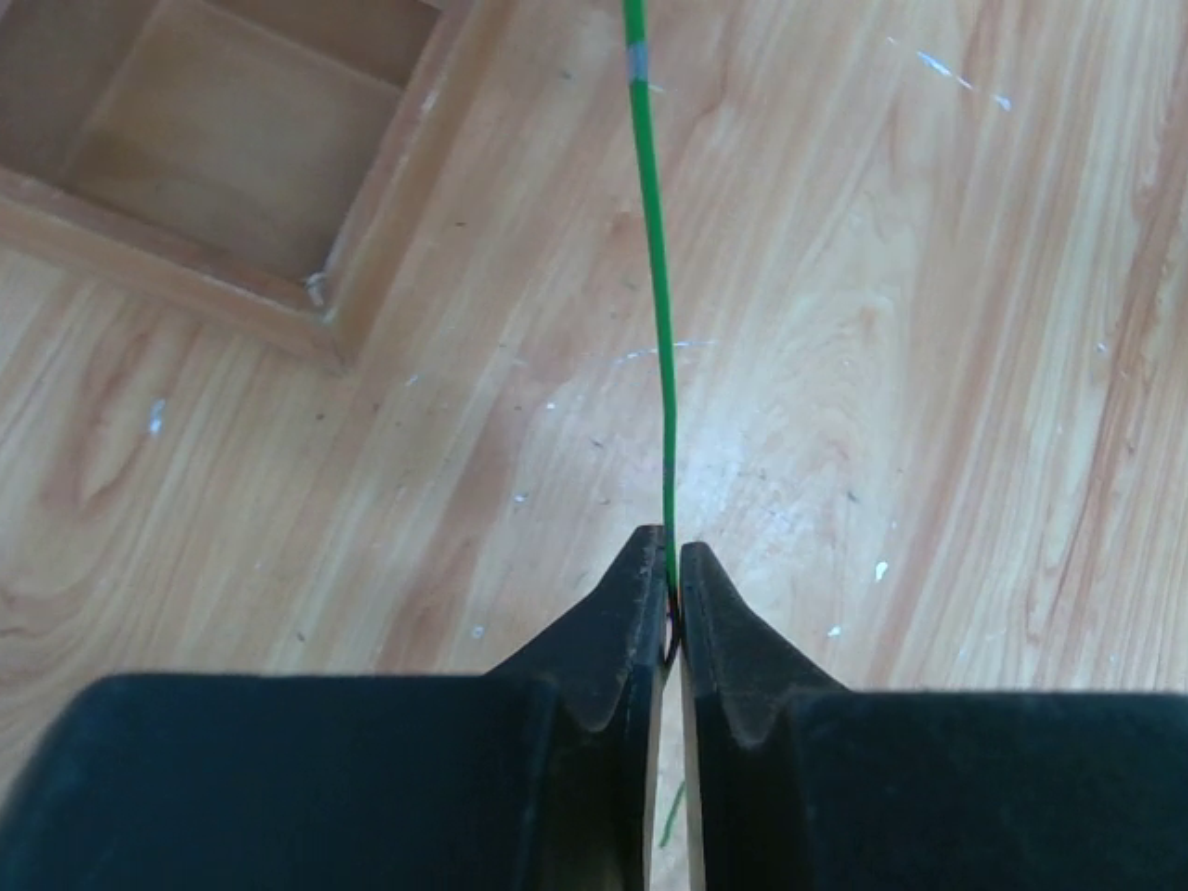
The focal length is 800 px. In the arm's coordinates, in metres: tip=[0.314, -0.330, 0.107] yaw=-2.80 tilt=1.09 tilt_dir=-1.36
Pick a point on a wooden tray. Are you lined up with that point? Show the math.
Wooden tray: pixel (190, 143)
Where the gripper would land, going straight down: (598, 576)
Offset right in the image ~ -0.122 m
Offset up in the image ~ 0.114 m
Image right, in the arm's axes = (cos(yaw), sin(yaw)) = (cos(-2.80), sin(-2.80)) = (-0.942, -0.335)
Image up, in the arm's axes = (-sin(yaw), cos(yaw)) = (0.335, -0.942)
Move = offset right * image right + offset up * image up = -0.122 * (-0.942, -0.335) + 0.114 * (0.335, -0.942) = (0.153, -0.067) m
Goal = tip + move = (0.314, -0.330) + (0.153, -0.067) = (0.467, -0.397) m
Length of the move = sqrt(0.153**2 + (-0.067)**2) = 0.167 m
Lined up (within 0.02 m)? 0.167 >= 0.02, so no
